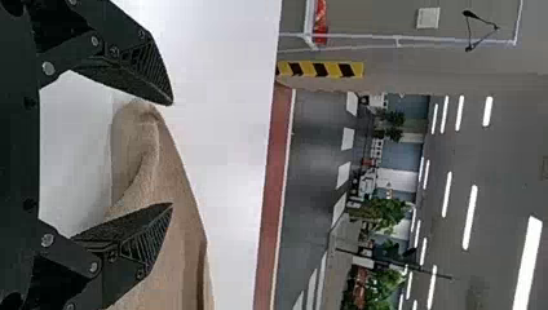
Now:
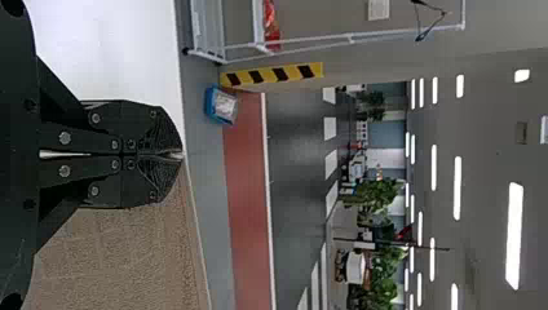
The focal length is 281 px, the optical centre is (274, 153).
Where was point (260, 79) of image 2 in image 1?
[300, 71]
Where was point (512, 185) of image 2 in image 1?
[531, 219]
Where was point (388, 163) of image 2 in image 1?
[398, 185]
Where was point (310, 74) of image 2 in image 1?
[351, 73]
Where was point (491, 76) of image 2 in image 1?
[523, 108]
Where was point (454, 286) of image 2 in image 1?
out of view
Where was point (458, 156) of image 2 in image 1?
[475, 185]
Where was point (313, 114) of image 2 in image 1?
[335, 122]
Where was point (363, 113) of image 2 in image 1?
[381, 130]
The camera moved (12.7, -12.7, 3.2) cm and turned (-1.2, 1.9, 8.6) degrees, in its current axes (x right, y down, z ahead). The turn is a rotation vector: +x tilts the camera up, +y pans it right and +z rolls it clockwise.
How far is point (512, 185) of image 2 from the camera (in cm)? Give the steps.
Match in image 1: (531, 219)
Lens distortion: small
Without the rotation = (531, 219) rotated by (1.2, -1.9, -8.6) degrees = (520, 174)
Disparity in y = 174 - 185 = -11 px
Pixels from centre = 174 - 153 = 21 px
Depth = (focal length × move down - pixels from centre × move ahead) / disparity = (281 × (-12.7) - 21 × 3.2) / (-11) = (-3568.7 - 67.2) / (-11) = -3635.9 / (-11) = 330.5 cm
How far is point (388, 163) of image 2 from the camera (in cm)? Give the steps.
Match in image 1: (398, 185)
Lens distortion: small
Without the rotation = (398, 185) rotated by (1.2, -1.9, -8.6) degrees = (390, 161)
Disparity in x = 390 - 388 = 2 px, too small to triangulate
Depth ≈ 1420.2 cm
